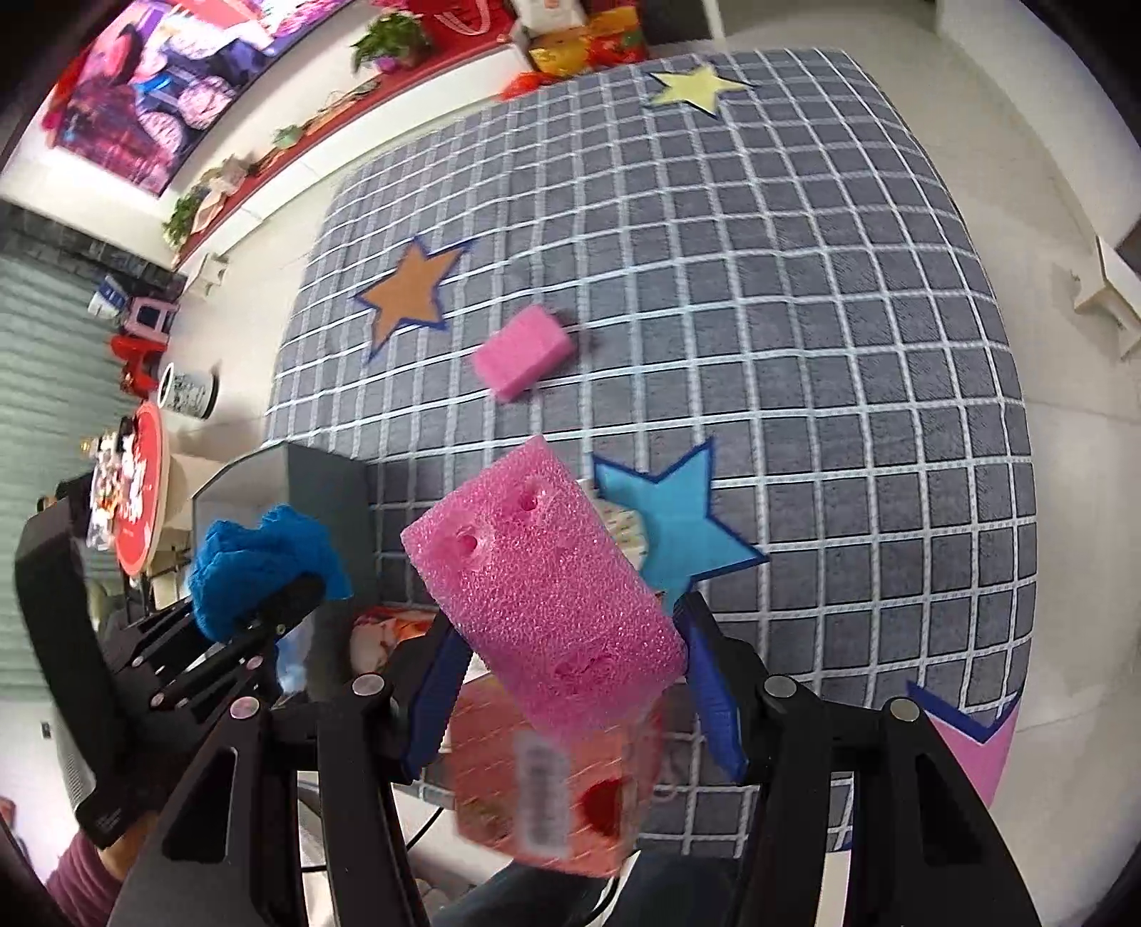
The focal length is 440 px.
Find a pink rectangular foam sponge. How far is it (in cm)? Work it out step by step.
Pixel: (517, 558)
Edge pixels: (476, 652), (620, 552)
Size in the image = √((620 - 476)² + (652 - 552)²) = 175 px
True size ≈ 4.3 cm
Distance = focal length × true size / size in the image = 440 × 4.3 / 175 = 10.8 cm
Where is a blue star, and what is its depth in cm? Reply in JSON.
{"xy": [691, 545], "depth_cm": 27.5}
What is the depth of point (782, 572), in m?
0.252
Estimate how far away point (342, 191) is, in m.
0.477
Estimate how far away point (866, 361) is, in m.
0.244
